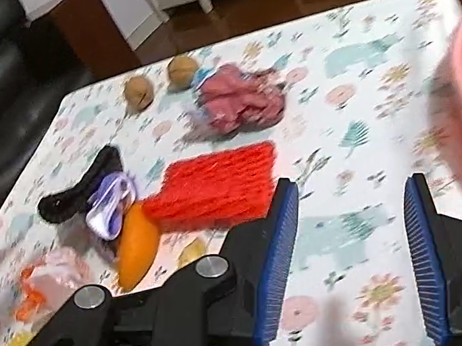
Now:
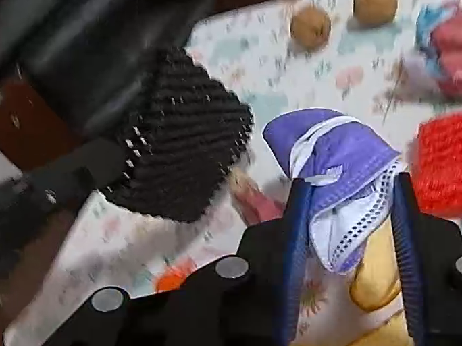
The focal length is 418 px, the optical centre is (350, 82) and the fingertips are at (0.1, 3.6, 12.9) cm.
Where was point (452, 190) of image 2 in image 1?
[176, 207]
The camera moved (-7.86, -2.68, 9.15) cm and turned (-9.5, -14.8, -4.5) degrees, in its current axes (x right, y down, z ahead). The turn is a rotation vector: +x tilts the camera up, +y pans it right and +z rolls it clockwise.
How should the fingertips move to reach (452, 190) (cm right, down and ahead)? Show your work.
Match in image 1: (176, 207)
Lens distortion: too large to triangulate
Depth by eye ≈ 18.7 cm
Right of the camera ≈ 4.8 cm
Down from the camera ≈ 5.1 cm
Offset = (right, down, depth) − fingertips = (4.8, 5.1, 18.7) − (0.1, 3.6, 12.9) = (4.7, 1.5, 5.8) cm
Between the fingers? no
